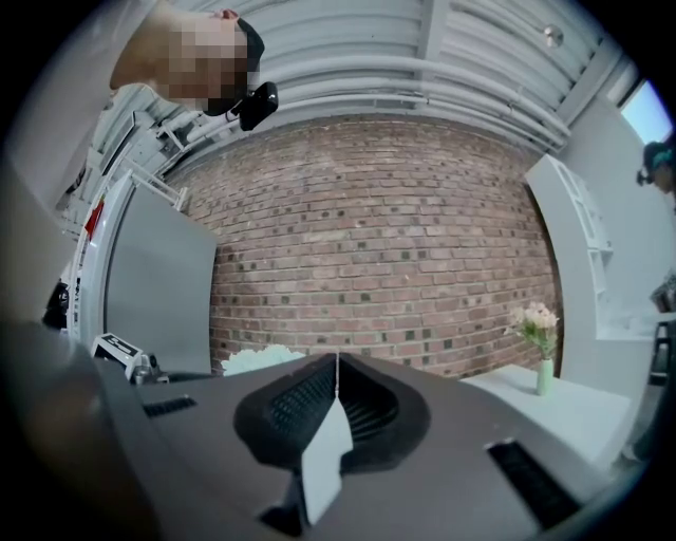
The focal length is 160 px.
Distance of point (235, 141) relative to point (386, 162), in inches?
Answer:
roughly 54.6 inches
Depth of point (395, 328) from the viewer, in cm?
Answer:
roughly 63.6 centimetres
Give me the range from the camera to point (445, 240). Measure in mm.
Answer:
roughly 696 millimetres
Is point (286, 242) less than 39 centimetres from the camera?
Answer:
no
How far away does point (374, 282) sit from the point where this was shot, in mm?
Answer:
roughly 689 millimetres
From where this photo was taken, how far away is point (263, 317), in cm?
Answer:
roughly 70.3 centimetres
